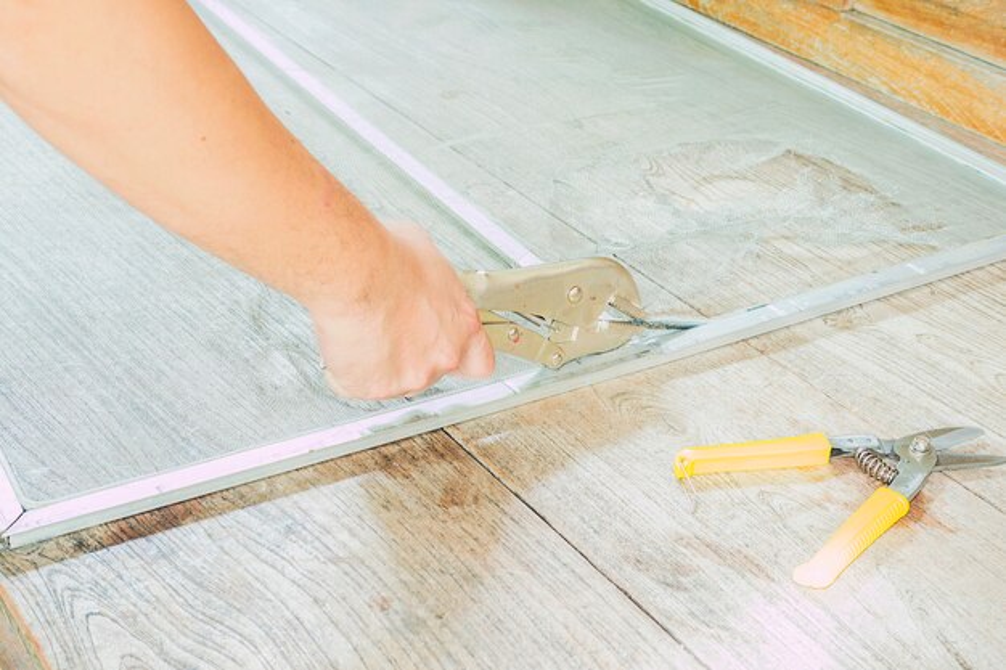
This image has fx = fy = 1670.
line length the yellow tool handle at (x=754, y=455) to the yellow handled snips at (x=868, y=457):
67 mm
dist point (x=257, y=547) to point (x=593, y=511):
186 mm
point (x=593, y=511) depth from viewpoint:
926 mm
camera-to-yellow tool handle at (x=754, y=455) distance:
946 mm
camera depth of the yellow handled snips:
953 mm
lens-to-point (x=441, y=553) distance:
890 mm
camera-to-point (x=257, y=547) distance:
884 mm
